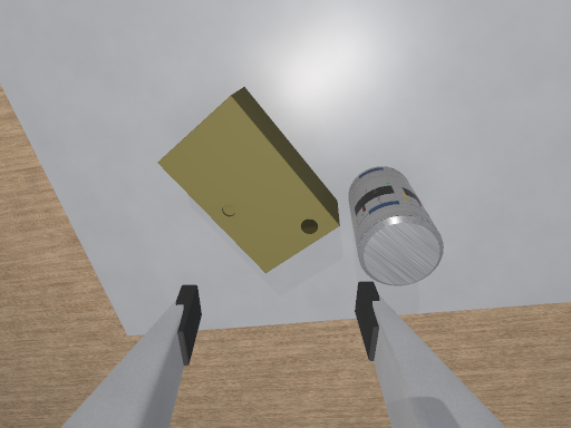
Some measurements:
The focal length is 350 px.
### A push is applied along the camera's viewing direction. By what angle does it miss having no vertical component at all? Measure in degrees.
63

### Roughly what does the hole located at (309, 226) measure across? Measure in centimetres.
1.7

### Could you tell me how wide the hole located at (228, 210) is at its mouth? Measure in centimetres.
1.3

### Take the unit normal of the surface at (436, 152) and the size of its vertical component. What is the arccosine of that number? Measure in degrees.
0

